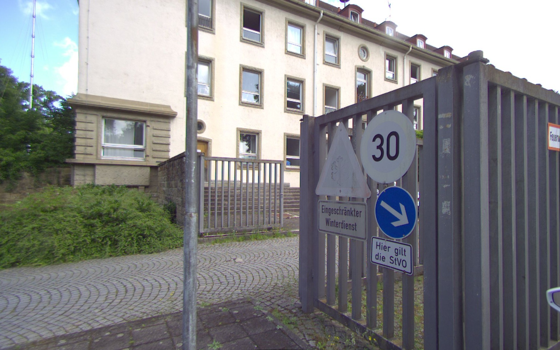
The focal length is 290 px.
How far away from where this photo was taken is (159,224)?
7.32 metres

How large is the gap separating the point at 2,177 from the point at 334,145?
17.4m

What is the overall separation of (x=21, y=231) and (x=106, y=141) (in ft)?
27.3

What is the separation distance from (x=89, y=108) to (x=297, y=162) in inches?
511

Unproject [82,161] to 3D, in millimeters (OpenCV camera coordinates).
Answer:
(-8679, -638, 12469)

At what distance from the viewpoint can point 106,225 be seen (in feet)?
22.9

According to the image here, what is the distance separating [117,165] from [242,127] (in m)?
6.56

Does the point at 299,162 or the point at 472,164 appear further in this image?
the point at 299,162

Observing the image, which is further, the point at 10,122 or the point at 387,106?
the point at 10,122

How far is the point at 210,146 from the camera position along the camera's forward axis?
50.5ft

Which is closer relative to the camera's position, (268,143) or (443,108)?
(443,108)

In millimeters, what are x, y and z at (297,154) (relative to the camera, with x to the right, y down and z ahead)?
(192, -266, 3503)

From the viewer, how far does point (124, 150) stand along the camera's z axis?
13.9 metres

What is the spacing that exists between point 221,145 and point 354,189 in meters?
13.8

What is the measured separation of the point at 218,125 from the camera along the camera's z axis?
15.6 meters

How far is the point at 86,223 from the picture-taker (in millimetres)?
6791

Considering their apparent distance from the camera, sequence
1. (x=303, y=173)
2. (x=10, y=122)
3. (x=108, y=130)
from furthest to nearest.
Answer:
(x=10, y=122) → (x=108, y=130) → (x=303, y=173)

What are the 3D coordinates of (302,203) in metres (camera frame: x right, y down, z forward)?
(0.24, 0.29, 3.35)

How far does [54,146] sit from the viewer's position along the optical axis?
14744mm

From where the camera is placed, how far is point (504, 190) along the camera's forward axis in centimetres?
205

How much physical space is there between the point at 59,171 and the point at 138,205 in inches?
413

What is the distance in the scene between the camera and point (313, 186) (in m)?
3.28

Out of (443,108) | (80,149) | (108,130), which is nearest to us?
(443,108)
